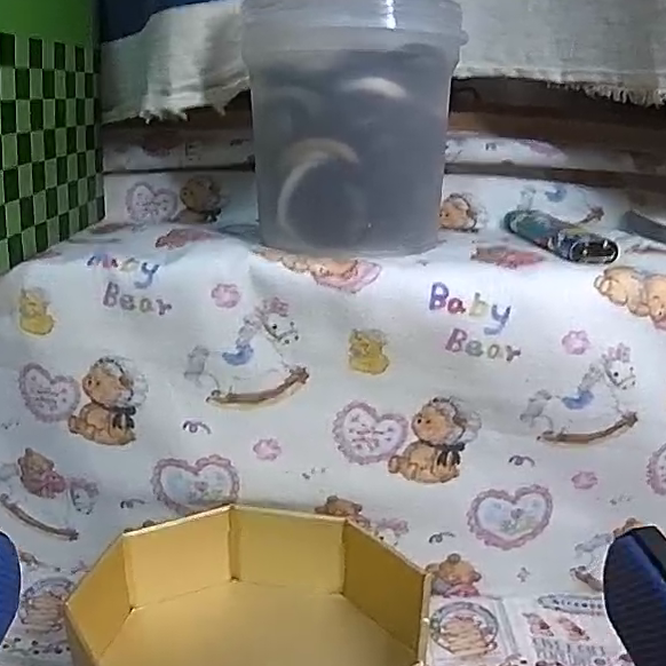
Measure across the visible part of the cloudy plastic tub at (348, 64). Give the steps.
Actual size ≈ 7.7 cm
Edges: (253, 119), (446, 119)
Size in the image = 446 - 253 = 193 px
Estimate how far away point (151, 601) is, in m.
0.268
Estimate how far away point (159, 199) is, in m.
0.360
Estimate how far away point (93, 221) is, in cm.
34.5
